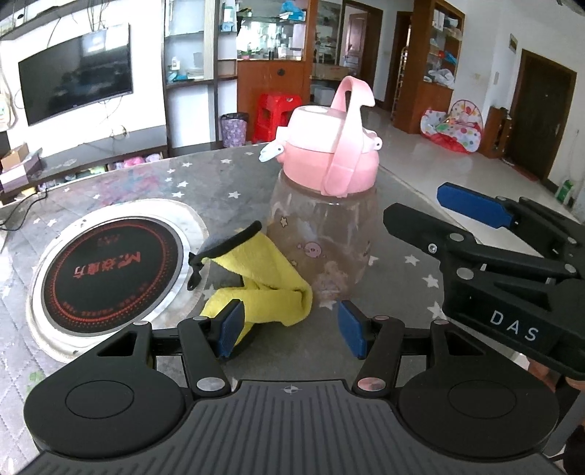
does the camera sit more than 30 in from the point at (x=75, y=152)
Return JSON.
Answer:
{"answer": true}
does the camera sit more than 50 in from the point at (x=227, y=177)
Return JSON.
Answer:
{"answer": false}
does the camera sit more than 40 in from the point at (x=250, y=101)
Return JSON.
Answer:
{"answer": true}
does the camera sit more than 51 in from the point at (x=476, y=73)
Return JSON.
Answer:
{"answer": true}
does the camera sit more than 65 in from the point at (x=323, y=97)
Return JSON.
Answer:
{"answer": true}
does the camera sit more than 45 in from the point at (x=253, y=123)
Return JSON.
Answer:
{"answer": true}
